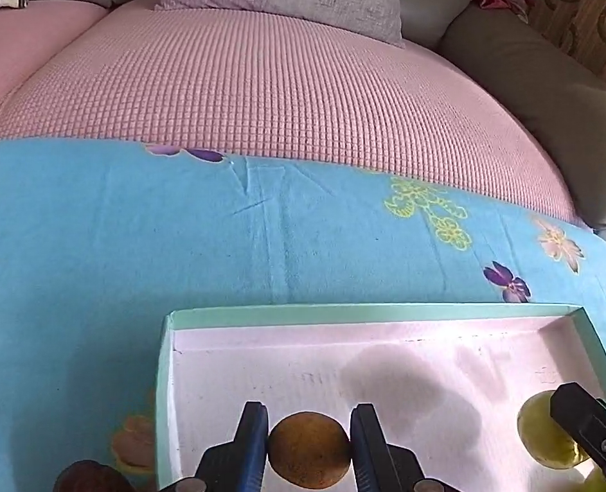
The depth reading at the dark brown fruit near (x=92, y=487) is 10.2cm.
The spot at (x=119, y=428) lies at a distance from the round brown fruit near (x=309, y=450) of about 9.5cm.
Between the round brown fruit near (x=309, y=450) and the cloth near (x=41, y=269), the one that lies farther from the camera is the cloth.
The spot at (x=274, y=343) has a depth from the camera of 18.5cm.
